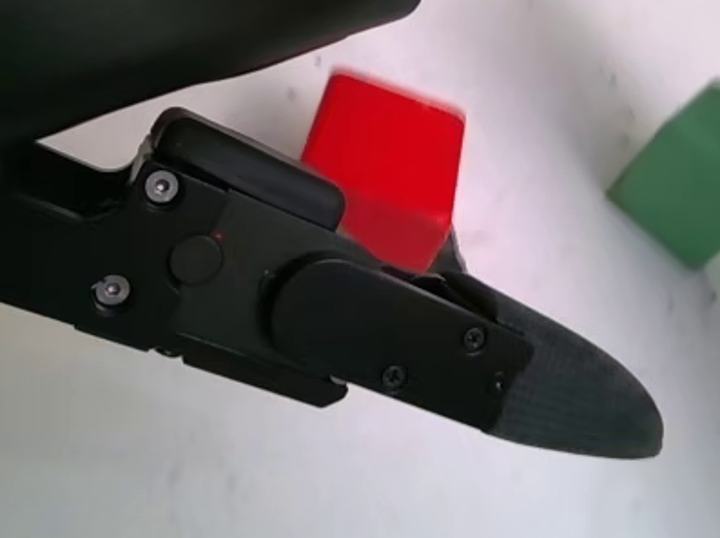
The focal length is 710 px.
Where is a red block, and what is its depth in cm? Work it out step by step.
Pixel: (387, 144)
Opposite edges: (305, 147), (453, 196)
Span in the image = √((453 − 305)² + (196 − 147)²) = 156 px
Real span ≈ 4.2 cm
Depth = focal length × real span ÷ span in the image = 710 × 4.2 ÷ 156 = 19.1 cm
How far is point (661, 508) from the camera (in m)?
0.212
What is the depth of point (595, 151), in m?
0.301
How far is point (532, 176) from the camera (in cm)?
28.2
